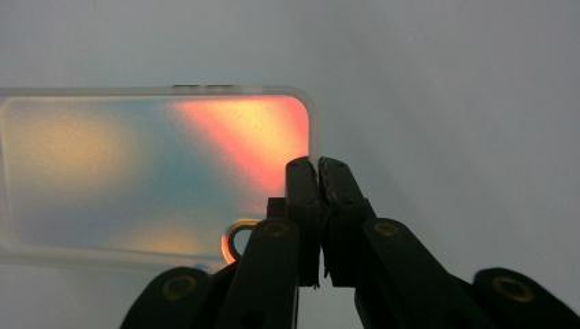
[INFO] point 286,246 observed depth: 0.064 meters
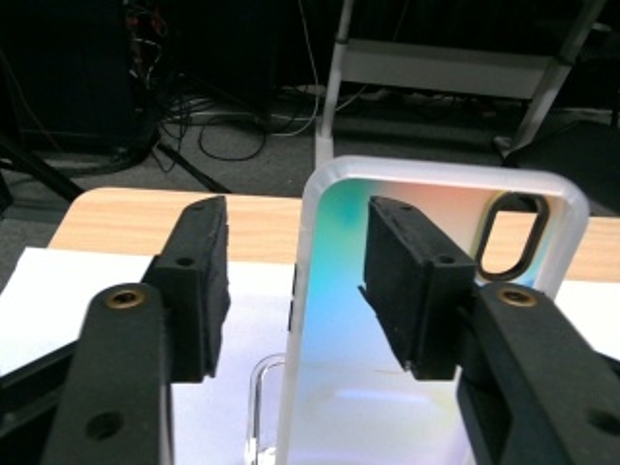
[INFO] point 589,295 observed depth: 0.293 meters
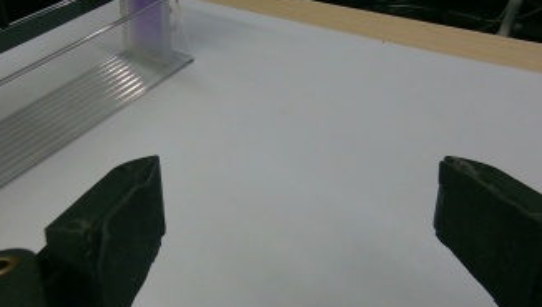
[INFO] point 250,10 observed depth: 0.487 meters
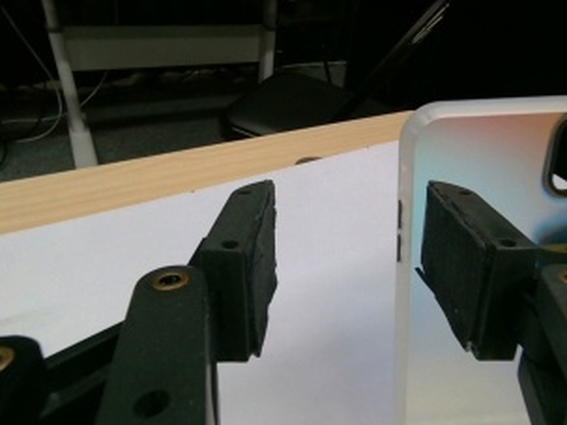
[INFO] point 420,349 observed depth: 0.155 meters
